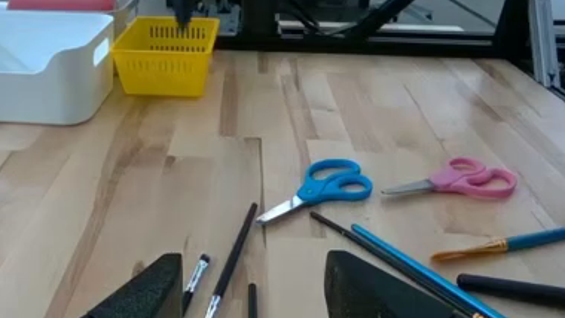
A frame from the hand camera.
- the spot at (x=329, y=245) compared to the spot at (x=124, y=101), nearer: The spot at (x=329, y=245).
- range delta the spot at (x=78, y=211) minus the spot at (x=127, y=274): 5.3 cm.
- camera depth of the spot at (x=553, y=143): 53.1 cm.
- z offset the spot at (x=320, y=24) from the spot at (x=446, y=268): 42.7 cm.
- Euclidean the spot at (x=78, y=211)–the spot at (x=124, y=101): 21.3 cm.
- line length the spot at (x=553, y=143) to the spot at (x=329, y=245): 31.0 cm.
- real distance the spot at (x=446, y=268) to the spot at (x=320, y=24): 51.4 cm.
